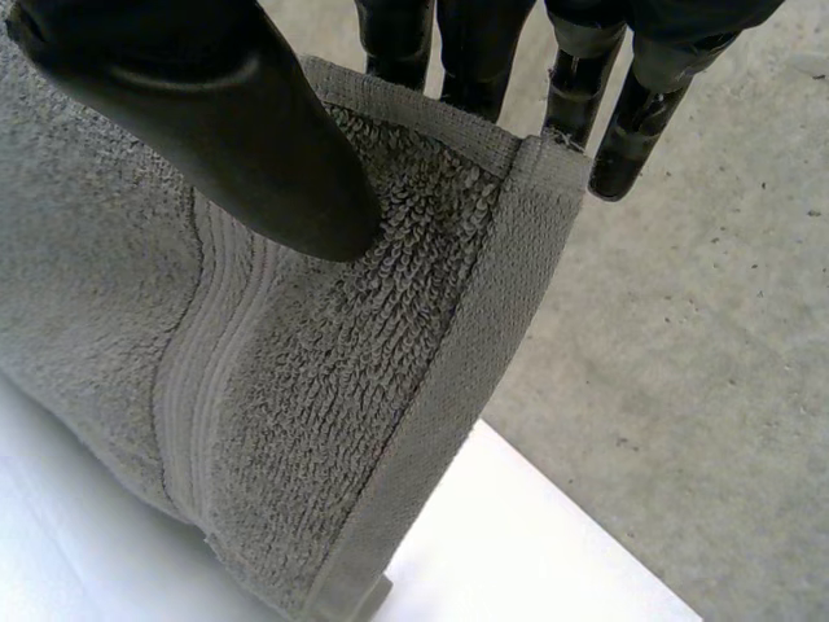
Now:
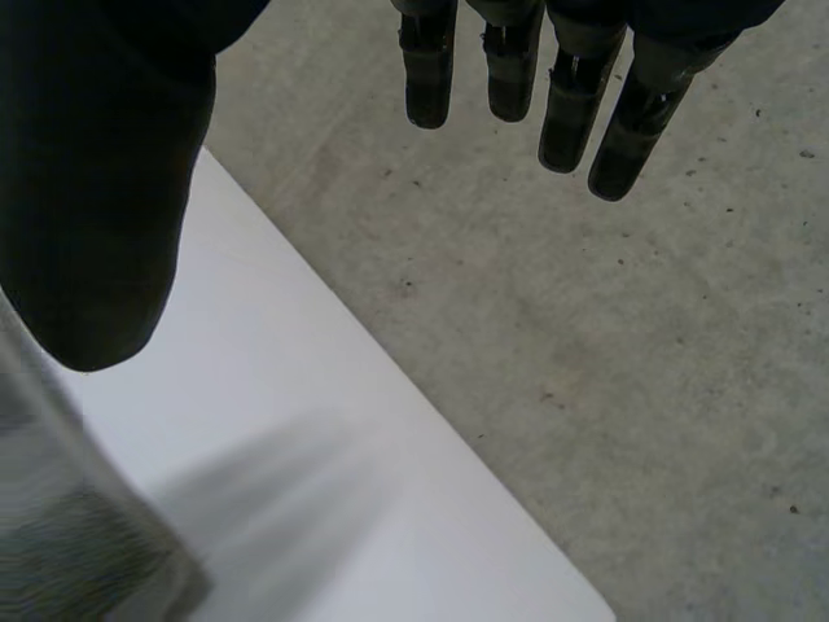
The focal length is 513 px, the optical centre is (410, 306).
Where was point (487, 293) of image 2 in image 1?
[557, 359]
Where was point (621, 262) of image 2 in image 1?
[667, 320]
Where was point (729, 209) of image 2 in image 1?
[754, 265]
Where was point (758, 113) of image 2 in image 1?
[763, 185]
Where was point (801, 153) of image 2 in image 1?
[808, 213]
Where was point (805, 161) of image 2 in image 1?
[813, 219]
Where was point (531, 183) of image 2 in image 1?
[580, 264]
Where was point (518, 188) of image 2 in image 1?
[570, 270]
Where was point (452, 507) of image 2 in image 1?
[553, 544]
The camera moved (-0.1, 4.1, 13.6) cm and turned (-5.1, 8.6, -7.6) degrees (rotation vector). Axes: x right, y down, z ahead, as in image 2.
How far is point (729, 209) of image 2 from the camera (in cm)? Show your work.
Same point in image 1: (754, 265)
Lens distortion: small
Without the rotation = (754, 265) rotated by (5.1, -8.6, 7.6) degrees = (659, 262)
Shift in x = 659 - 729 = -70 px
Pixels from centre = 659 - 410 = 249 px
Depth = (focal length · move right - pixels from centre · move ahead) / shift = (513 · (-0.1) - 249 · 13.6) / (-70) = (-51.3 - 3386.4) / (-70) = -3437.7 / (-70) = 49.1 cm
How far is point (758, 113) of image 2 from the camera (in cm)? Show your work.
Same point in image 1: (763, 185)
Lens distortion: small
Without the rotation = (763, 185) rotated by (5.1, -8.6, 7.6) degrees = (680, 189)
Shift in x = 680 - 758 = -78 px
Pixels from centre = 680 - 410 = 270 px
Depth = (focal length · move right - pixels from centre · move ahead) / shift = (513 · (-0.1) - 270 · 13.6) / (-78) = (-51.3 - 3672) / (-78) = -3723.3 / (-78) = 47.7 cm
